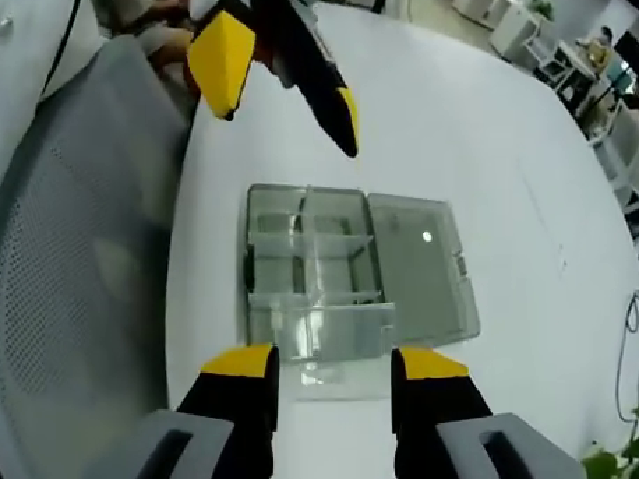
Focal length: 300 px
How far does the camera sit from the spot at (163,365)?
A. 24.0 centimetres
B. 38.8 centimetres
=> A. 24.0 centimetres
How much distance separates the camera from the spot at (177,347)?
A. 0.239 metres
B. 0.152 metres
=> A. 0.239 metres
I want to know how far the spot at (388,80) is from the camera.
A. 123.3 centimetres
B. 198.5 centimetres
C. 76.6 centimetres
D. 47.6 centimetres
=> D. 47.6 centimetres
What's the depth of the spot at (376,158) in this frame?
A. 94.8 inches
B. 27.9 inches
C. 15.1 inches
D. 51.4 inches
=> C. 15.1 inches
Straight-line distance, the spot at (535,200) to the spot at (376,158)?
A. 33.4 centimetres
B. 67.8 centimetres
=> A. 33.4 centimetres
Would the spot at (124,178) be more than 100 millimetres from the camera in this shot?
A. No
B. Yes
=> B. Yes
